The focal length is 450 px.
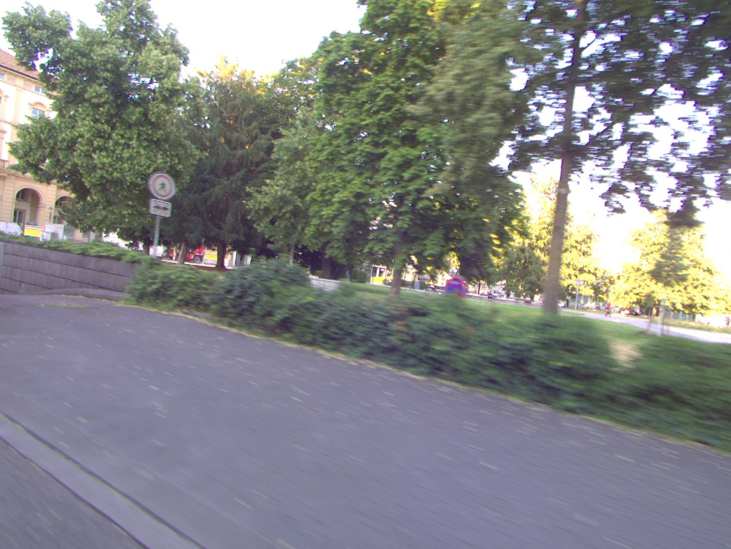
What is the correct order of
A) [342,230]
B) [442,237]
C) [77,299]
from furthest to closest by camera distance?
[342,230] > [442,237] > [77,299]

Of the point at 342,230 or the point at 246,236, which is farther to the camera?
the point at 246,236

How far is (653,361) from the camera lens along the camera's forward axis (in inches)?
221

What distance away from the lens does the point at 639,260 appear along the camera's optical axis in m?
74.4

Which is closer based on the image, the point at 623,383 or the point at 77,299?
the point at 623,383

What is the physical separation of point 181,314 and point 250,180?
79.5 ft

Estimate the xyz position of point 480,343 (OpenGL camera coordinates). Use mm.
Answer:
(1658, -959, -6376)

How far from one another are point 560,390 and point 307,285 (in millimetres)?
5503

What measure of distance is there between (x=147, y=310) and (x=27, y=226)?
154 ft

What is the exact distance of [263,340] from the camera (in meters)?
8.08

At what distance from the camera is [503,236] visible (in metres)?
17.7

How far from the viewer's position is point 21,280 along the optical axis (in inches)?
628

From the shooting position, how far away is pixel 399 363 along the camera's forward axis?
22.8ft

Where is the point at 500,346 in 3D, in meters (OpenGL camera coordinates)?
(1.86, -0.95, -6.09)

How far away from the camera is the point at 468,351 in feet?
21.1

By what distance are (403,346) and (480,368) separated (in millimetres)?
1246

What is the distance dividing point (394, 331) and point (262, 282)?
308cm

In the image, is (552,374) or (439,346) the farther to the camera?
(439,346)

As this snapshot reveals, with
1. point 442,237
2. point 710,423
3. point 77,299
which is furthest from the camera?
point 442,237

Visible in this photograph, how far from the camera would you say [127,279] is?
1224cm

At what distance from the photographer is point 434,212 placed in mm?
17177

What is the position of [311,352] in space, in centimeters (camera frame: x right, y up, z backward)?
(-89, -124, -745)

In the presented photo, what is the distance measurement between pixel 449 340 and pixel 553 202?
18.5 ft
